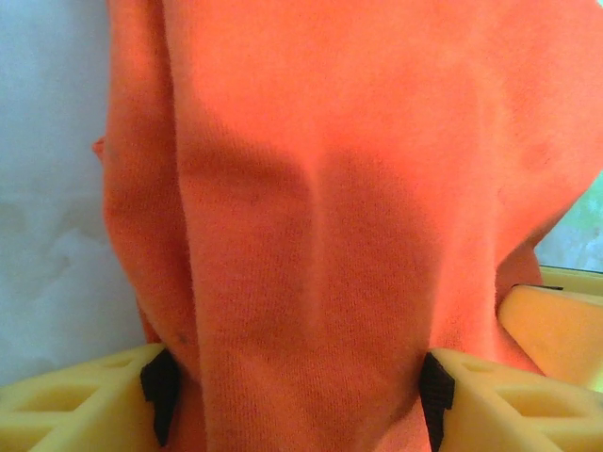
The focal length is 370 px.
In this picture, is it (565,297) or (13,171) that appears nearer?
(13,171)

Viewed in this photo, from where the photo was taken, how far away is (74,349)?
84mm

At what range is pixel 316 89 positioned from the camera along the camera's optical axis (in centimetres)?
9.0

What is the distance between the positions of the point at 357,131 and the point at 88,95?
0.06 meters

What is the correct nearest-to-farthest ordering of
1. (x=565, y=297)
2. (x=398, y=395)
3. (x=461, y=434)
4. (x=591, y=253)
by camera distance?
(x=461, y=434), (x=398, y=395), (x=565, y=297), (x=591, y=253)

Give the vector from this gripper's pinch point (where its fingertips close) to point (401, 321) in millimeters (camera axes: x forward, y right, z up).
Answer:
(0, 26, 11)

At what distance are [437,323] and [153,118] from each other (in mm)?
92

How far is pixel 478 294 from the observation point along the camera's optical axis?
11.6 centimetres

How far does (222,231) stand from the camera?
3.18 inches

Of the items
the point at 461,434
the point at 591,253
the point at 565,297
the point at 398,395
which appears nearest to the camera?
the point at 461,434

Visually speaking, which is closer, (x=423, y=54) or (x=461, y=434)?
(x=461, y=434)

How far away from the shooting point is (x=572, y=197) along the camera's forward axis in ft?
0.47

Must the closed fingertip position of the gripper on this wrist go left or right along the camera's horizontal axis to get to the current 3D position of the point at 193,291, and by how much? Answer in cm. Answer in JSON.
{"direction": "left", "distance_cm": 2.4}

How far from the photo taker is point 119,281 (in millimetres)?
88

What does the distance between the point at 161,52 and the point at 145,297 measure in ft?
0.18

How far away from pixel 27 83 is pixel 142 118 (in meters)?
0.02

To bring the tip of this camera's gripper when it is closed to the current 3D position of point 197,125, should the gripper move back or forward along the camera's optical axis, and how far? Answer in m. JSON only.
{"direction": "back", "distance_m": 0.018}

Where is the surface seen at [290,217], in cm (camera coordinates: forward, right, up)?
(8.4, -0.1, 0.3)

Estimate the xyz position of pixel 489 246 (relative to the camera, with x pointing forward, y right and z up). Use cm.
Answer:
(12.1, 6.4, -0.6)

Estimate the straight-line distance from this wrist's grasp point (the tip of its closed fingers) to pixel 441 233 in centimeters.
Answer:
5.2

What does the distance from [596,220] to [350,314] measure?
0.28m

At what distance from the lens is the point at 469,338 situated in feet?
0.38

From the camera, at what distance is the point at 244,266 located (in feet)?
0.27

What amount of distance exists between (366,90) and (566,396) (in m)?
0.08

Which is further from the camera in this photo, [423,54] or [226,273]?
[423,54]

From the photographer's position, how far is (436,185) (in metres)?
0.10

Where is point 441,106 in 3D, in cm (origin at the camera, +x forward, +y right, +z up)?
(10.6, 4.2, 3.5)
